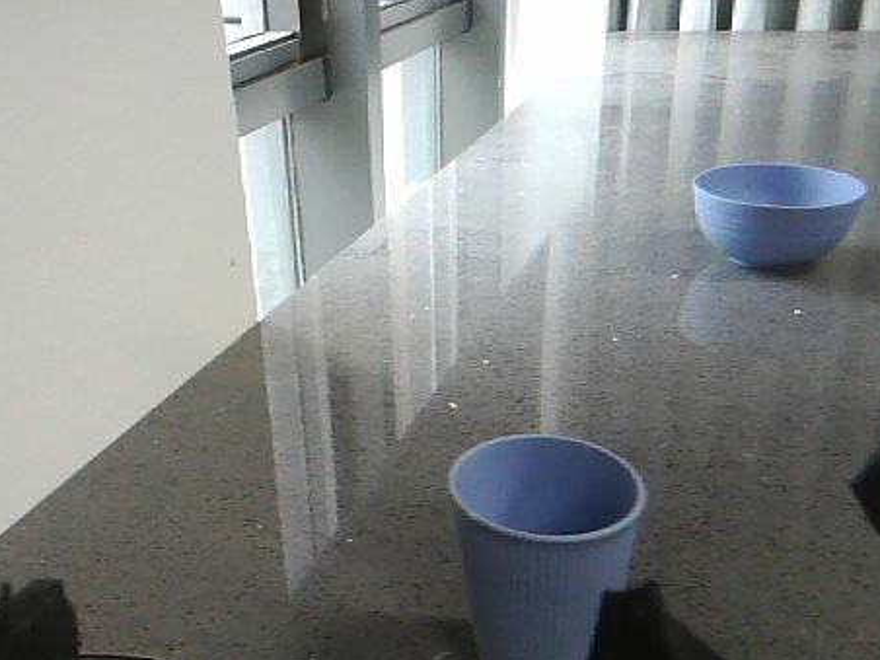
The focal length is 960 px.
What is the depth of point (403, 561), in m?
0.55
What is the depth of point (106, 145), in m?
0.64
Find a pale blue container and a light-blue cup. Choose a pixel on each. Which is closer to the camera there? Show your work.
Pale blue container: pixel (768, 213), depth ≈ 87.4 cm
Light-blue cup: pixel (551, 505), depth ≈ 46.6 cm
Compare the depths: 46.6 < 87.4
Answer: light-blue cup
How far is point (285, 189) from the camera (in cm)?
176.8
